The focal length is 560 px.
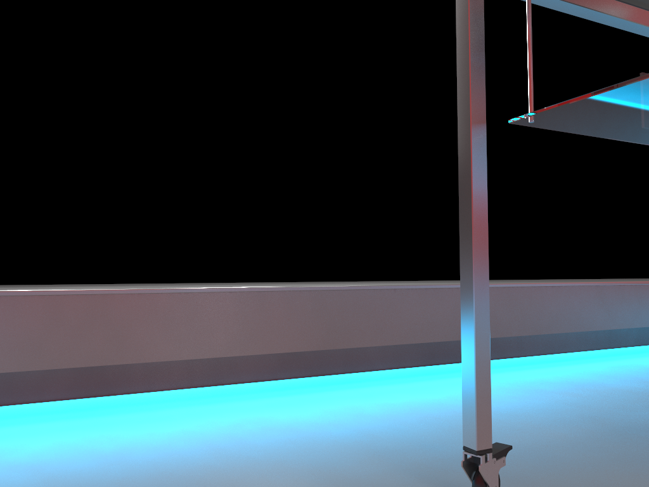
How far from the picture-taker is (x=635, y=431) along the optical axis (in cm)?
100

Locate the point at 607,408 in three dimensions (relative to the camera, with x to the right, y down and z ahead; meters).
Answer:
(0.59, 0.34, 1.17)

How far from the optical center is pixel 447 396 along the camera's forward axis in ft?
4.26

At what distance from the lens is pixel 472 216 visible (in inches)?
26.4

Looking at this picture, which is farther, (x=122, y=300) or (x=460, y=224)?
(x=122, y=300)

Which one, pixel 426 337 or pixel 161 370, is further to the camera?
pixel 426 337

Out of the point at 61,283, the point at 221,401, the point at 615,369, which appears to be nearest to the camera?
the point at 221,401

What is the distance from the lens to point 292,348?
1.31 metres

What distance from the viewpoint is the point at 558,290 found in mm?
1715

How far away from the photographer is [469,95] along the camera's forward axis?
0.68 meters

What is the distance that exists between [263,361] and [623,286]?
122 centimetres

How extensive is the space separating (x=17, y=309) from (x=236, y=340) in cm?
44

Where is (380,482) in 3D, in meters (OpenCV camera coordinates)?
(0.08, 0.32, 0.76)

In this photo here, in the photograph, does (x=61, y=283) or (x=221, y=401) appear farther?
(x=61, y=283)

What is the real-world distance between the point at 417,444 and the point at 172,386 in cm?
69

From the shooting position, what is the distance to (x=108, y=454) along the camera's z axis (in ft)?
2.89

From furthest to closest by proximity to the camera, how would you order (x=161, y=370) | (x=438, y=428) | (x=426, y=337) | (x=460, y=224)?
(x=426, y=337) > (x=161, y=370) > (x=438, y=428) > (x=460, y=224)

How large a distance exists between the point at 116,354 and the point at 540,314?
3.91ft

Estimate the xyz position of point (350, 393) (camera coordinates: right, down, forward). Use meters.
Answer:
(0.06, 0.35, 1.33)

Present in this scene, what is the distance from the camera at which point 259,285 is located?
166 centimetres

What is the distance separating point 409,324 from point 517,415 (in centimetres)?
40

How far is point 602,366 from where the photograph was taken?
1.70 m

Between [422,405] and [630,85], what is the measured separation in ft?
2.67
